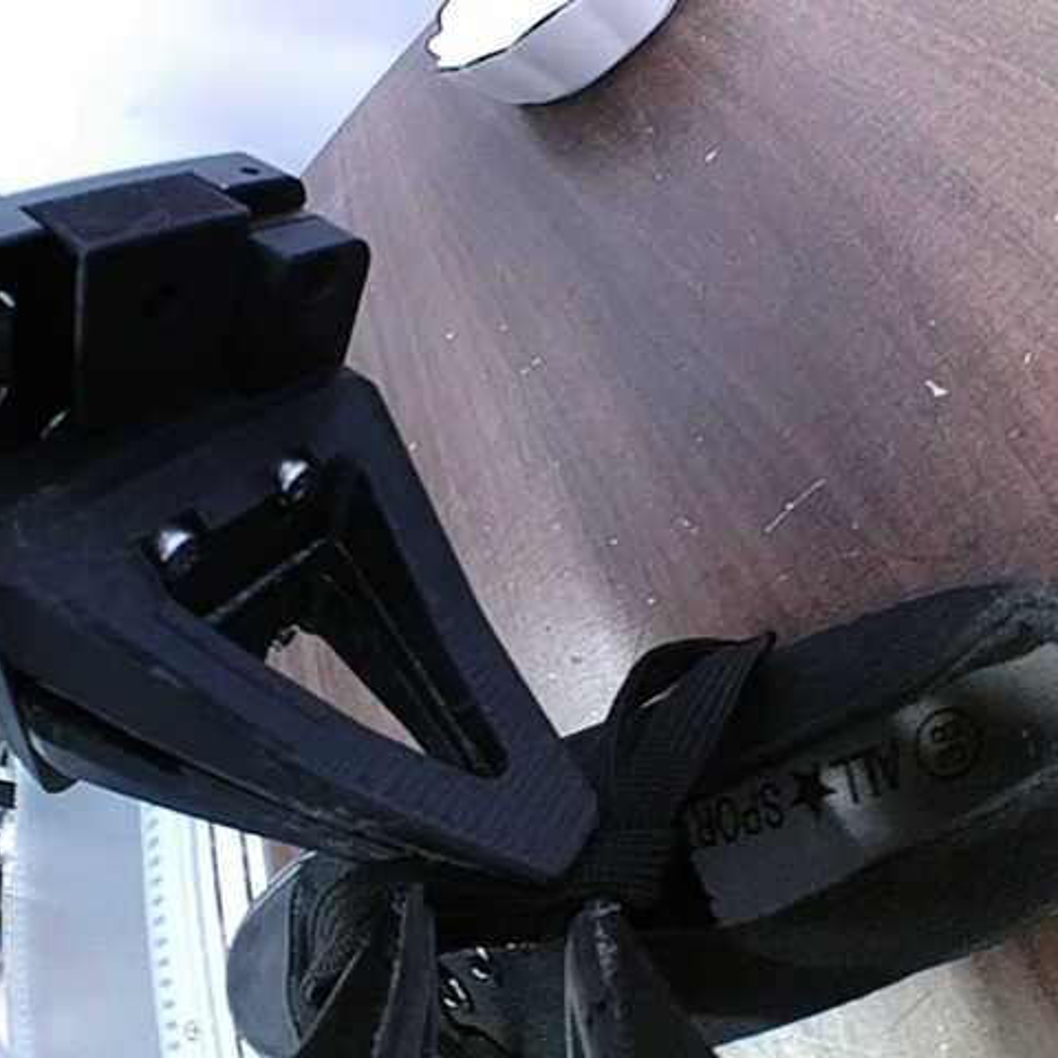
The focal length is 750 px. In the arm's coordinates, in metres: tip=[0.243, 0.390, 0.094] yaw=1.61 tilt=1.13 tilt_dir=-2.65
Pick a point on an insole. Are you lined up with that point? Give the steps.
Insole: at (851, 794)
Spot straight below the gripper: (679, 913)
Offset right in the image ≈ 0.032 m
Offset up in the image ≈ 0.017 m
Image right, in the arm's axes = (cos(yaw), sin(yaw)) = (cos(1.61), sin(1.61)) = (-0.039, 0.999)
Image up, in the arm's axes = (-sin(yaw), cos(yaw)) = (-0.999, -0.039)
Move = offset right × image right + offset up × image up = 0.032 × (-0.039, 0.999) + 0.017 × (-0.999, -0.039) = (-0.018, 0.031) m
Target = tip + move = (0.243, 0.390) + (-0.018, 0.031) = (0.225, 0.421) m
Length of the move = √((-0.018)² + 0.031²) = 0.036 m
Lined up (within 0.02 m)? 0.036 ≥ 0.02, so no
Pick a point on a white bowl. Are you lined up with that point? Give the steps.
White bowl: at (543, 34)
Spot straight below the gripper: (679, 913)
Offset right in the image ≈ 0.010 m (as if seen from straight overhead; perspective puts the point's pixel left of the landing spot)
Offset up in the image ≈ 0.296 m
Image right, in the arm's axes = (cos(yaw), sin(yaw)) = (cos(1.61), sin(1.61)) = (-0.039, 0.999)
Image up, in the arm's axes = (-sin(yaw), cos(yaw)) = (-0.999, -0.039)
Move = offset right × image right + offset up × image up = 0.010 × (-0.039, 0.999) + 0.296 × (-0.999, -0.039) = (-0.296, -0.002) m
Target = tip + move = (0.243, 0.390) + (-0.296, -0.002) = (-0.053, 0.388) m
Length of the move = √((-0.296)² + (-0.002)²) = 0.296 m
Lined up (within 0.02 m)? 0.296 ≥ 0.02, so no
